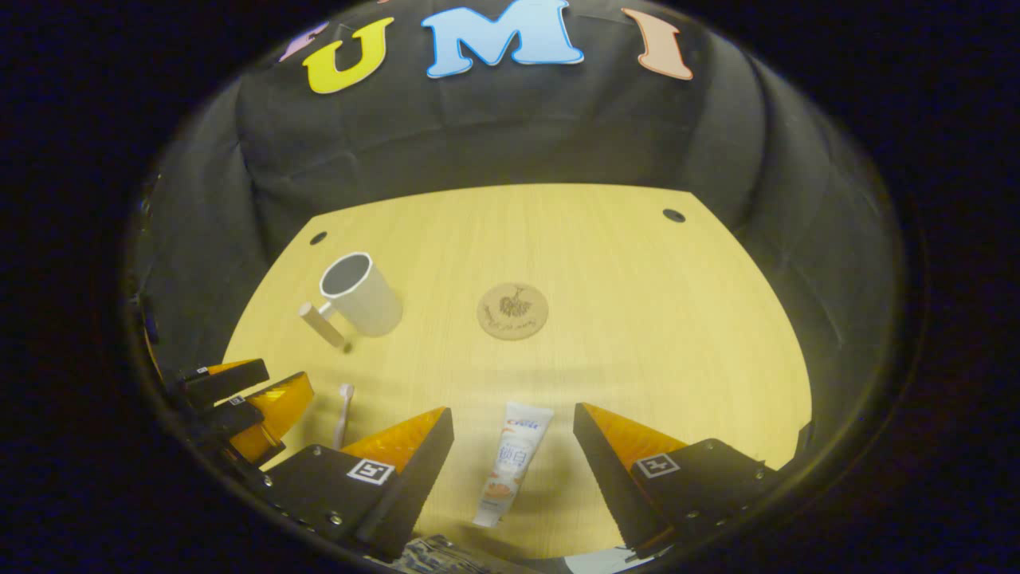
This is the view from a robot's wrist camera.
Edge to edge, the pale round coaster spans 0.091 m.
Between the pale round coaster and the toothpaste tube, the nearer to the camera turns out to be the toothpaste tube.
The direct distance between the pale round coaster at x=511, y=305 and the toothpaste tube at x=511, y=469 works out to 0.225 m.
